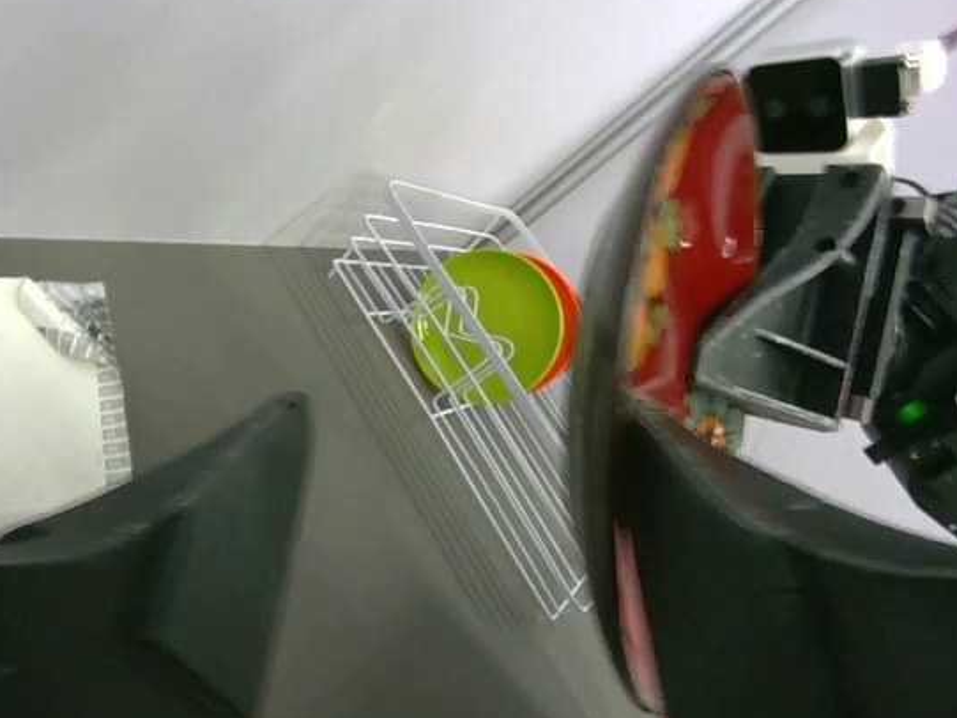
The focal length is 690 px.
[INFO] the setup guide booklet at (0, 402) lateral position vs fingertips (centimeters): 21.5 to the left
